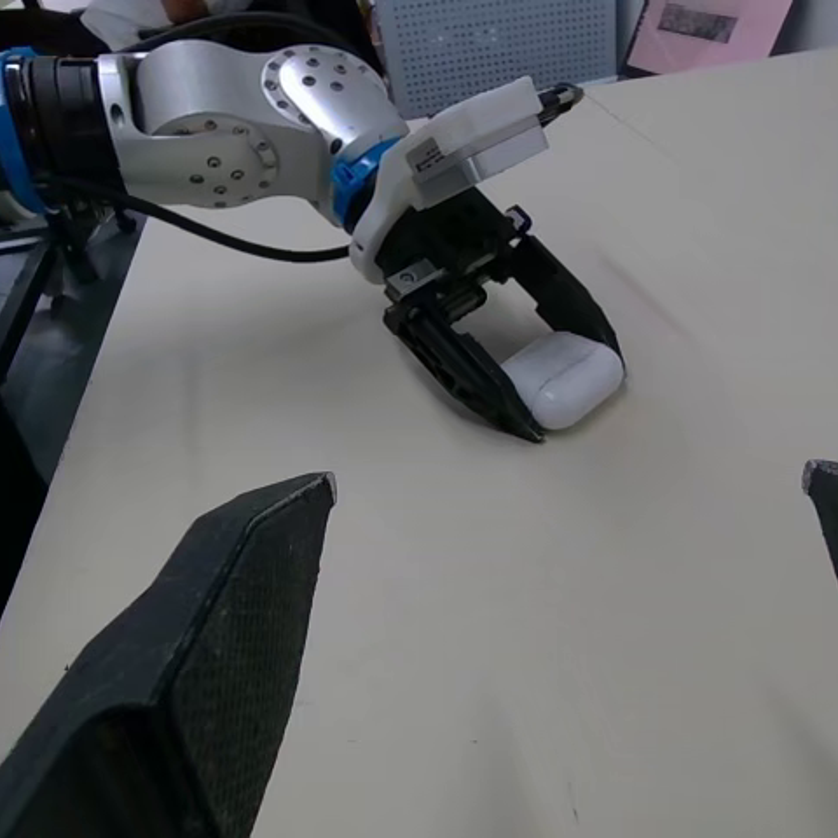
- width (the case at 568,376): 0.05 m.
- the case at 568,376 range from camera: 0.31 m.
